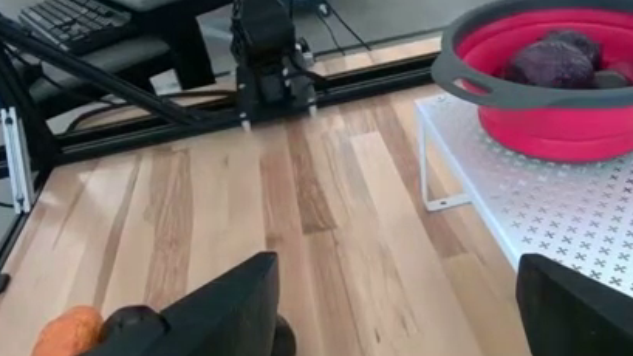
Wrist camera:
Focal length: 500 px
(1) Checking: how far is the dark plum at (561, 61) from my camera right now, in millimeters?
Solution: 334mm
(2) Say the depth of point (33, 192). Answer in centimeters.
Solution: 73.9cm
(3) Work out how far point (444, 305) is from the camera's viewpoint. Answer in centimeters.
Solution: 45.7cm
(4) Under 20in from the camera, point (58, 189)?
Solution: no
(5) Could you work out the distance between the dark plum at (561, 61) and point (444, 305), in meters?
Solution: 0.240m
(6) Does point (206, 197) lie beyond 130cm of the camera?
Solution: no
